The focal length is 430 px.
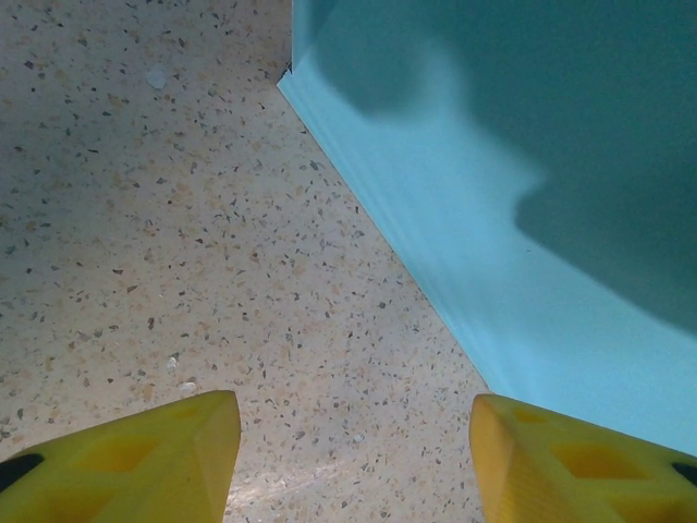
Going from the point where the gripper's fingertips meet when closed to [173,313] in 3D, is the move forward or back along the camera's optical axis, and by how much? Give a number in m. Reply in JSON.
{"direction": "forward", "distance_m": 0.066}

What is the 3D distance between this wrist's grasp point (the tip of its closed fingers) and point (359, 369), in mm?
107

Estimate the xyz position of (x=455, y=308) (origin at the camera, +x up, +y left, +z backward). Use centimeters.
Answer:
(-2.3, -5.1, -20.1)

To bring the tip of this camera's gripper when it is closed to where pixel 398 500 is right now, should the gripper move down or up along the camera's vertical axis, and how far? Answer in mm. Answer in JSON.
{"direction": "down", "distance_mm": 81}

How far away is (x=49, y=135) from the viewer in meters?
0.144

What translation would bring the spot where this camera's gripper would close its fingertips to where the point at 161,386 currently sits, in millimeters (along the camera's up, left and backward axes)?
(-12, 70, -62)

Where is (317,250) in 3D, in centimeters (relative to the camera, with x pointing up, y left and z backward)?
(0.5, 1.4, -19.4)

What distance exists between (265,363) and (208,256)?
4.9 cm

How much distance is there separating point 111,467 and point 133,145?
12.4 centimetres

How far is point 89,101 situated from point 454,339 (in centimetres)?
19.8

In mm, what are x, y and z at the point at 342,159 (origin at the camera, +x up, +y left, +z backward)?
(45, 3, -190)

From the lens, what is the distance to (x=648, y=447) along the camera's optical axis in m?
0.067

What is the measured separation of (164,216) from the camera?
161 mm

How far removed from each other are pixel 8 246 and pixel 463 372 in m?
0.209

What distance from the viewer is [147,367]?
153 mm

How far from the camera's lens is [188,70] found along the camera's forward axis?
171 millimetres

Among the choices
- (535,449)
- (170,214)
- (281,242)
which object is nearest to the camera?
(535,449)

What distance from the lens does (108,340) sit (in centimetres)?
14.7

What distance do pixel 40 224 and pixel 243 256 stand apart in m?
0.070

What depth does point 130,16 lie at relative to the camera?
0.162 meters

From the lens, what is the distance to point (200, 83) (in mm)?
173

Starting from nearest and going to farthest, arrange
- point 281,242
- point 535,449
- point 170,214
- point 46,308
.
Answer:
1. point 535,449
2. point 46,308
3. point 170,214
4. point 281,242

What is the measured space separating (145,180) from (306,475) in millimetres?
137

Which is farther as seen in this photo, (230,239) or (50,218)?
(230,239)

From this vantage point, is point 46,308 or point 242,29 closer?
point 46,308

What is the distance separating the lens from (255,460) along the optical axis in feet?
0.556
